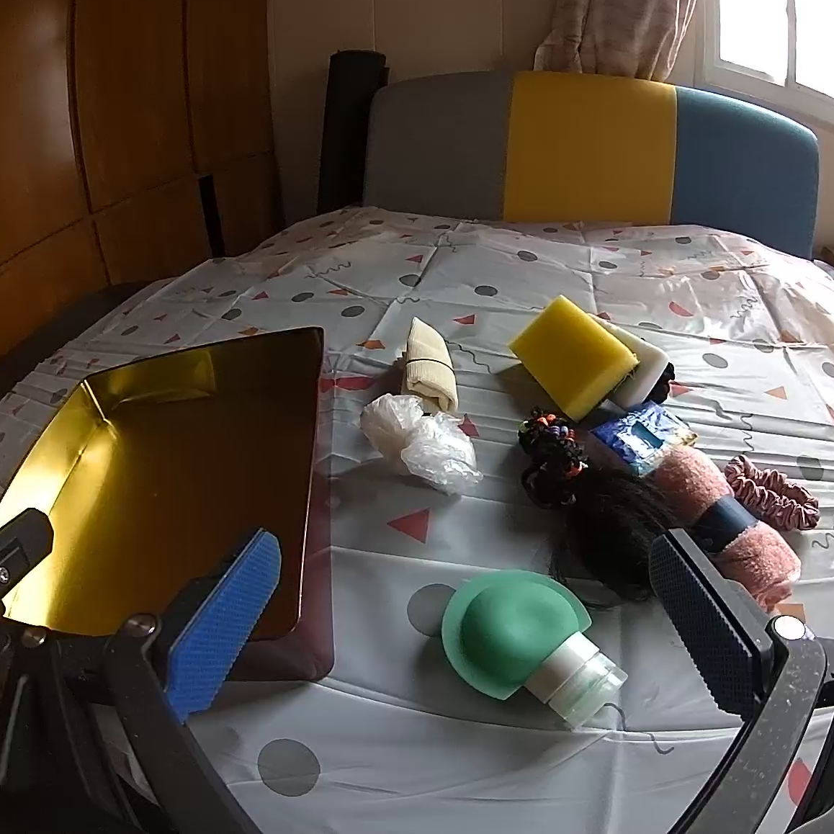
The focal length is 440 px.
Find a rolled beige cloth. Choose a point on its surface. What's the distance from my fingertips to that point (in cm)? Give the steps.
Where the fingertips would meet: pixel (467, 522), depth ≈ 12.9 cm
Rolled beige cloth: pixel (428, 366), depth ≈ 34.2 cm
Ahead = object depth - fingertip depth = 34.2 - 12.9 = 21.3 cm
Right of the fingertips ≈ -2.8 cm
Down from the fingertips ≈ -6.3 cm
Total distance = sqrt(ahead^2 + right^2 + down^2) = sqrt(21.3^2 + (-2.8)^2 + (-6.3)^2) = 22.4 cm
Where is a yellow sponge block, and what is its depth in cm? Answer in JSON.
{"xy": [572, 356], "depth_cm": 34.3}
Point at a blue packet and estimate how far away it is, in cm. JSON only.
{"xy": [640, 435], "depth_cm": 29.2}
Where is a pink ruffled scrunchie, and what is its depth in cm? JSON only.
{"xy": [773, 492], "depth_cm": 25.7}
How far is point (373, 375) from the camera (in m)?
0.391
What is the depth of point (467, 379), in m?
0.385
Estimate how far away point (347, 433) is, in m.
0.329
